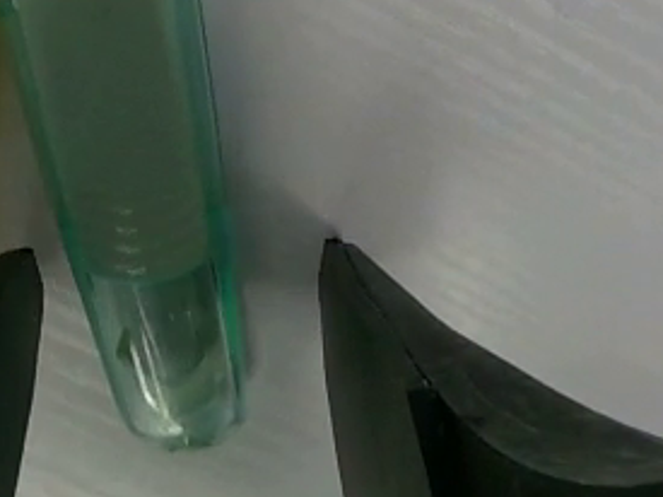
From the viewpoint of this photo, the spot at pixel (336, 68) is 0.140 m away.
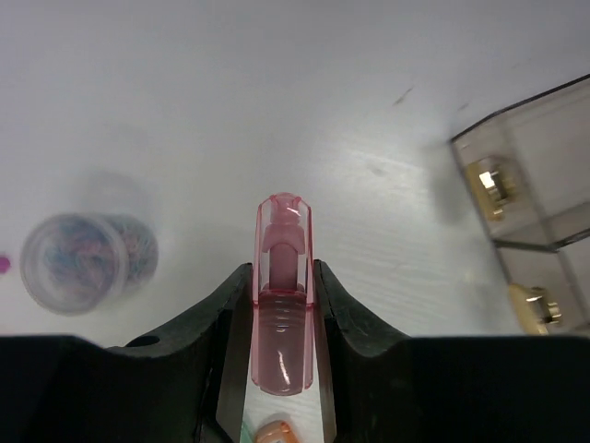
From the viewpoint of this photo, the spot at pixel (221, 230) is 0.259 m away.
